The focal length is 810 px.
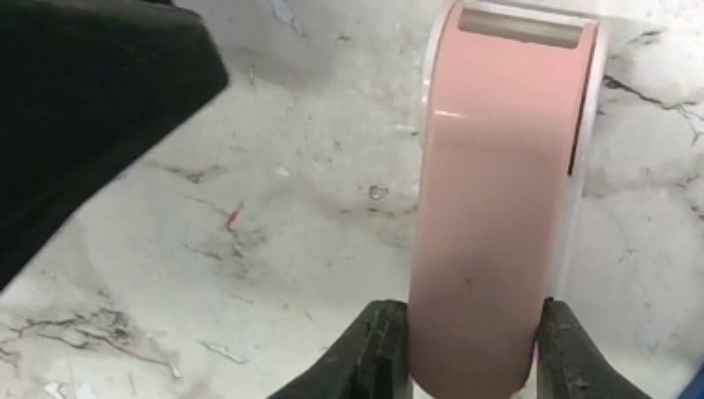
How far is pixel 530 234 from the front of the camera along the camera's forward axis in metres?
0.121

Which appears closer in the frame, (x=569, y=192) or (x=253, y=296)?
(x=569, y=192)

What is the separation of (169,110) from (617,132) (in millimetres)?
76

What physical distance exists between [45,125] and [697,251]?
11.1 cm

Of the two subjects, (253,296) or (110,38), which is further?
(253,296)

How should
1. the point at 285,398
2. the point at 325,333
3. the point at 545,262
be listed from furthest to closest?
the point at 325,333 > the point at 545,262 > the point at 285,398

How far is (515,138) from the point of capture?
0.115 meters

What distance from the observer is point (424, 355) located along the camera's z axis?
135 mm

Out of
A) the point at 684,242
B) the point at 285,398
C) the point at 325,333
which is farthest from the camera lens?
the point at 325,333

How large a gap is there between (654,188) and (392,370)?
64 mm

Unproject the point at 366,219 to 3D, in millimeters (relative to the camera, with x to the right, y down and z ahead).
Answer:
(4, 4, 166)

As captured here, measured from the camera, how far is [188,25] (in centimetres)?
11.9

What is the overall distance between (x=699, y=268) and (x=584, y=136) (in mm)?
47

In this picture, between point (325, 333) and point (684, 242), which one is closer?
point (684, 242)

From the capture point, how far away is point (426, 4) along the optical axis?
0.143m

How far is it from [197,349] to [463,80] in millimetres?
107

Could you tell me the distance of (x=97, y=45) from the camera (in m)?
0.108

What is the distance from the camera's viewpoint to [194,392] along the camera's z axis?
20.1cm

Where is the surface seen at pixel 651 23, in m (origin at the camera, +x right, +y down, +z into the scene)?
(0.051, -0.030, 0.131)

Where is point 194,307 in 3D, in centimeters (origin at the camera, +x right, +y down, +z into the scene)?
(-3.4, 2.4, 19.0)

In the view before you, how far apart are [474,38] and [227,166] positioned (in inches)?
2.76

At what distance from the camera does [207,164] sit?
6.78 inches

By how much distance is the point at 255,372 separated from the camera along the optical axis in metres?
0.193
